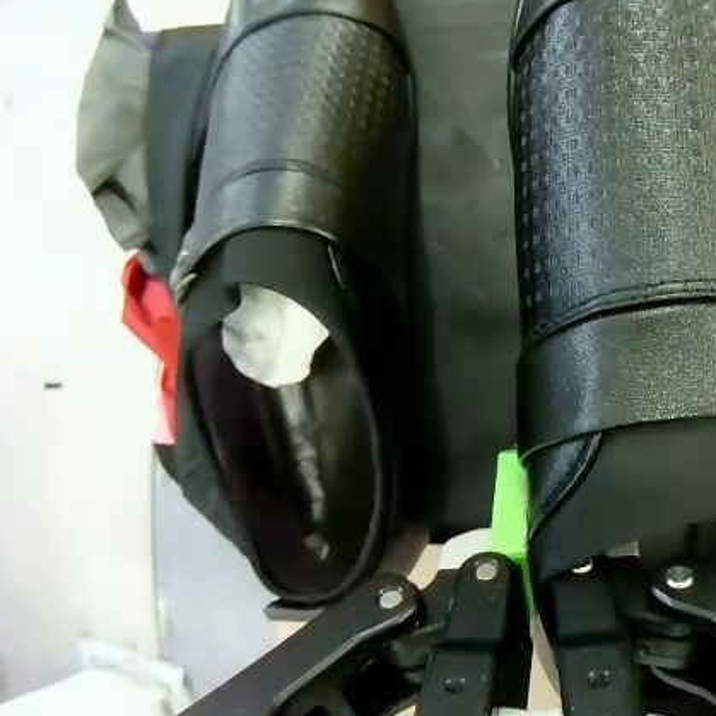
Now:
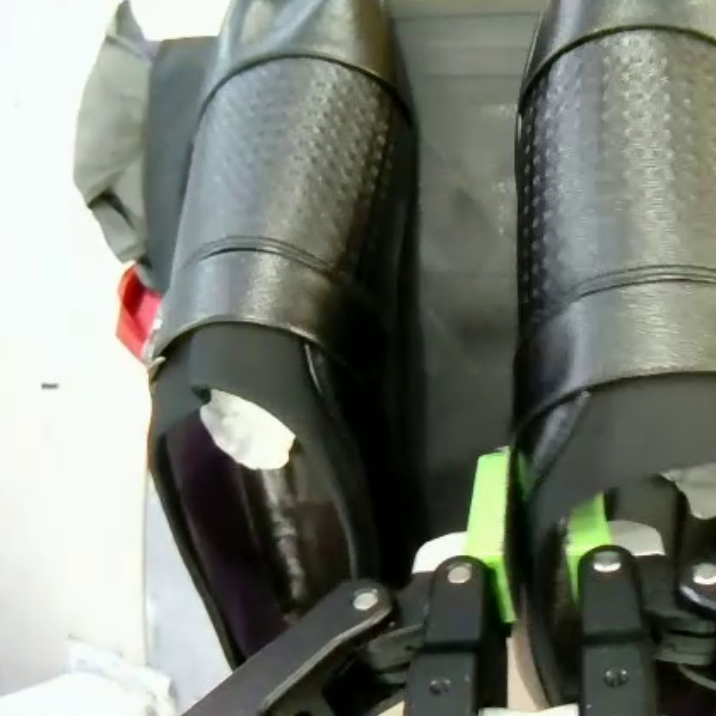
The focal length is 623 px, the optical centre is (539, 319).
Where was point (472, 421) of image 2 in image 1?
[476, 344]
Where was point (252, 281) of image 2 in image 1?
[279, 193]
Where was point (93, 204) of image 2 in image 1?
[96, 193]
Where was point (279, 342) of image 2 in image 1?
[306, 242]
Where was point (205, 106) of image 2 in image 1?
[222, 64]
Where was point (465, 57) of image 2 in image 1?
[459, 12]
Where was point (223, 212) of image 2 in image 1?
[246, 144]
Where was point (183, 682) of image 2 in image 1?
[198, 672]
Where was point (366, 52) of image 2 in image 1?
[368, 7]
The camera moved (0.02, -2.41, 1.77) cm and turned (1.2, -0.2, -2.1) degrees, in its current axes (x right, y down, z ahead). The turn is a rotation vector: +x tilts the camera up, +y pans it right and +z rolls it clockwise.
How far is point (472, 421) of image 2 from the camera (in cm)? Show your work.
Same point in image 1: (476, 344)
Lens distortion: small
Corrected for the turn = (476, 344) rotated by (-1.2, 0.2, 2.1) degrees = (477, 355)
Disparity in y = 355 − 421 = -66 px
Pixels from centre = 355 − 319 = 36 px
Depth = (focal length × move down − pixels from centre × move ahead) / disparity = (623 × (-2.41) − 36 × 1.77) / (-66) = (-1501.43 − 63.72) / (-66) = -1565.15 / (-66) = 23.7 cm
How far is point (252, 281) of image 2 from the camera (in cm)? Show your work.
Same point in image 1: (279, 193)
Lens distortion: too large to triangulate
Estimated depth ≈ 14.4 cm
